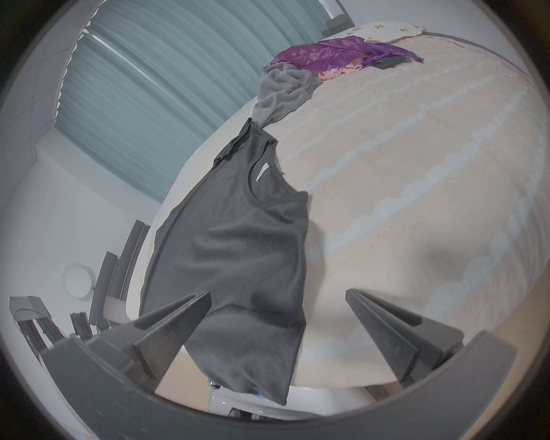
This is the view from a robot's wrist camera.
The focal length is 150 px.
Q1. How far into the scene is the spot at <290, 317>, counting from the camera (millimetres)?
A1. 107

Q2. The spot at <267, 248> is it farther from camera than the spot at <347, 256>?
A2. yes

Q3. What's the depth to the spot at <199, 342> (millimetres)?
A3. 131

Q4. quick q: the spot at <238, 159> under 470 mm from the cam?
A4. yes

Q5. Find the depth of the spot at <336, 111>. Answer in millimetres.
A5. 208

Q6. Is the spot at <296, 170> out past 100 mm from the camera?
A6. yes

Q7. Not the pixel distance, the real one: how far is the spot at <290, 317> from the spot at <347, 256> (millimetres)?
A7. 67

